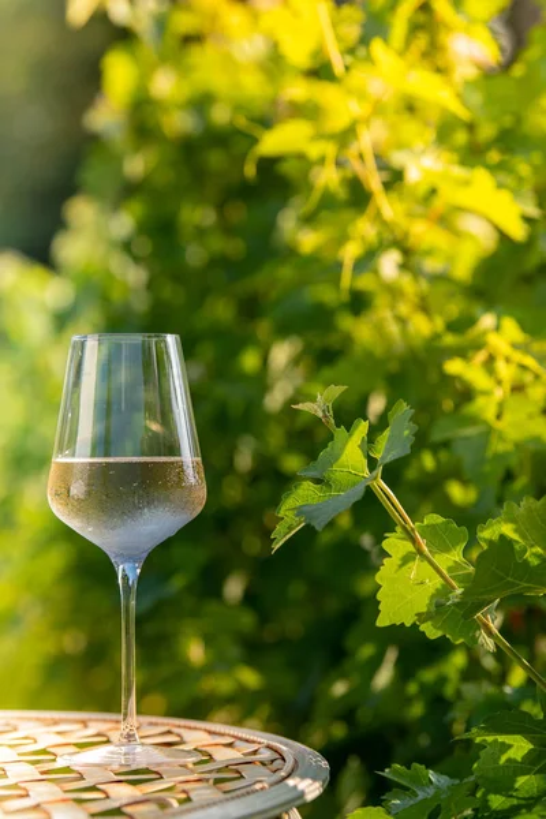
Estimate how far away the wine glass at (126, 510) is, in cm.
147.0
